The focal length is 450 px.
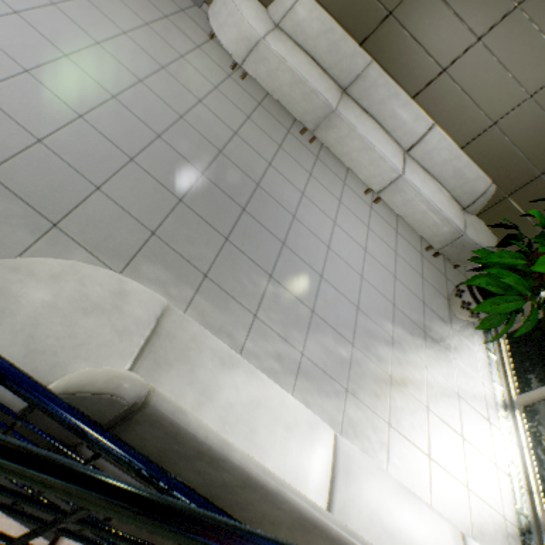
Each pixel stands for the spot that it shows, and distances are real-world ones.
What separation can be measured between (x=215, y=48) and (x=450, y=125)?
10.9 feet

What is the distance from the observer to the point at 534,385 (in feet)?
19.0

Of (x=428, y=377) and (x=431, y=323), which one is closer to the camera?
(x=428, y=377)

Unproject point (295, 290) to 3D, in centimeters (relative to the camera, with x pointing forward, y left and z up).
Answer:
(404, -19, -15)

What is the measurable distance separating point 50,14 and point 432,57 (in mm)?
4460

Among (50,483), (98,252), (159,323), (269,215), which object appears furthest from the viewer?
(269,215)

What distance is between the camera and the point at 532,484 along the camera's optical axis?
491 cm

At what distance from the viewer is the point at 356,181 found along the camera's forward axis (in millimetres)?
6216

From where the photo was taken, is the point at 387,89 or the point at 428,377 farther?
the point at 387,89

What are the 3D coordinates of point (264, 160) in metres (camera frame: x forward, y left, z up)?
(4.88, 0.10, 1.24)

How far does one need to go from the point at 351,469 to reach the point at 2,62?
3579 millimetres

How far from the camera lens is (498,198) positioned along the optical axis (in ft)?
21.8

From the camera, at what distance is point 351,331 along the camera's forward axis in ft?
14.1

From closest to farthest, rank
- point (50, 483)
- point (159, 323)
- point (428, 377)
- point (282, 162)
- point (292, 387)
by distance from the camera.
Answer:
1. point (50, 483)
2. point (159, 323)
3. point (292, 387)
4. point (428, 377)
5. point (282, 162)

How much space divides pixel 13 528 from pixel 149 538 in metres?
0.66

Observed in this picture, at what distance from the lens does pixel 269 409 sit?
7.63ft

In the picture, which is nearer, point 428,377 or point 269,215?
point 269,215

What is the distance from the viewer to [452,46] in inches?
219

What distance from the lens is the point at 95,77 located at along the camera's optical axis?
147 inches

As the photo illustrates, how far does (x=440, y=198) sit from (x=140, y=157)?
13.7 feet

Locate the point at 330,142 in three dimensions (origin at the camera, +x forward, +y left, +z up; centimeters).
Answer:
(578, -74, 170)

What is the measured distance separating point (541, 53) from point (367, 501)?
5537 millimetres

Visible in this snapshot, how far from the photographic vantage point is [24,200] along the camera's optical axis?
8.89ft
